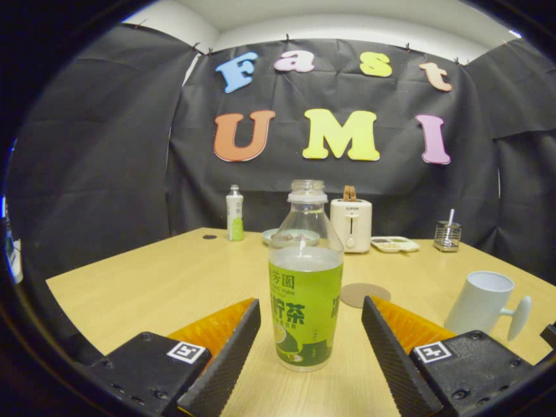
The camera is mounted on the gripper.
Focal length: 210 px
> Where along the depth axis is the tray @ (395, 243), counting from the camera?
607 mm
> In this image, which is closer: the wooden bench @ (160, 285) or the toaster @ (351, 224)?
the wooden bench
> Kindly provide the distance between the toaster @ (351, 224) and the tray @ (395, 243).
198 mm
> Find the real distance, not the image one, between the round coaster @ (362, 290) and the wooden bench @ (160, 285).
399 mm
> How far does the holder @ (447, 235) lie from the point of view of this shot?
507 mm
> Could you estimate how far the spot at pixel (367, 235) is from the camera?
578 mm
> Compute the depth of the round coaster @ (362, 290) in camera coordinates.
344 mm
